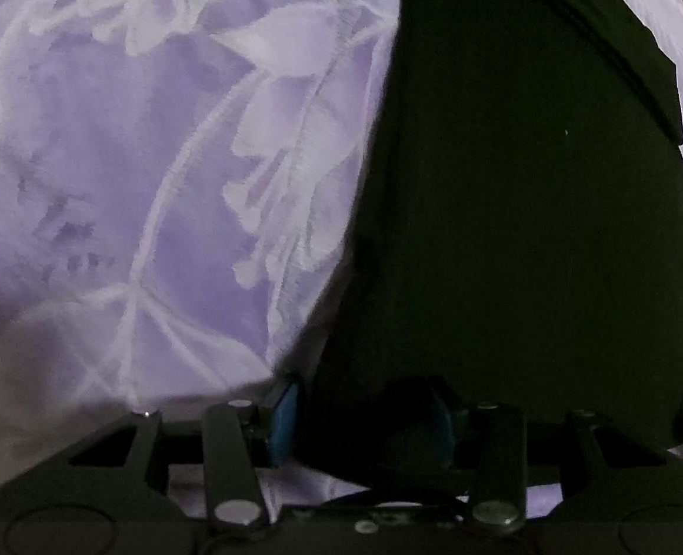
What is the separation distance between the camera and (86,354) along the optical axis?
11.1cm

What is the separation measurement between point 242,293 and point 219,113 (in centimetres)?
6.1

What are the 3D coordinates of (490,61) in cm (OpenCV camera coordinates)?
(7.9, -11.6, 20.6)

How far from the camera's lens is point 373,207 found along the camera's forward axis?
0.16 meters

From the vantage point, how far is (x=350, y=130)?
0.16m

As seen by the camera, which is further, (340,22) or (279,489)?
(340,22)

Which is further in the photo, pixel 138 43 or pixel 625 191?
pixel 625 191

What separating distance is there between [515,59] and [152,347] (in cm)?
23.3

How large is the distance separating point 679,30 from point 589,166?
25.83 inches

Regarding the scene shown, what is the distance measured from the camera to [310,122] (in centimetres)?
15.3

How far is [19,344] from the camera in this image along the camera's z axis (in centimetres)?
10.0

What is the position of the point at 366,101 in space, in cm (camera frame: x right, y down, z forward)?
(0.9, -7.0, 16.6)

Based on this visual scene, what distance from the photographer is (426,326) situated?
6.54 inches

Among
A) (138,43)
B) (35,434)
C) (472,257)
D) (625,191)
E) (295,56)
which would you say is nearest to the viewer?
(35,434)

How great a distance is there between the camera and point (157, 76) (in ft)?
0.42

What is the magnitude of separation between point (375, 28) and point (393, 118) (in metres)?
0.05

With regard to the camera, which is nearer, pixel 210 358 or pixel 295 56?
pixel 210 358

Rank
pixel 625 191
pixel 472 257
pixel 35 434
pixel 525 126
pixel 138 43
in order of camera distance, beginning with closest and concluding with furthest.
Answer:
1. pixel 35 434
2. pixel 138 43
3. pixel 472 257
4. pixel 525 126
5. pixel 625 191

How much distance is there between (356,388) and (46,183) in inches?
4.81

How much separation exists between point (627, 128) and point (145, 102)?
1.093ft

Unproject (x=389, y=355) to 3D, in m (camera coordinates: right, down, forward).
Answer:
(0.017, 0.028, 0.156)

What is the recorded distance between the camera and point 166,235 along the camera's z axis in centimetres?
12.7

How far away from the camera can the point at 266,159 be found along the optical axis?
143mm
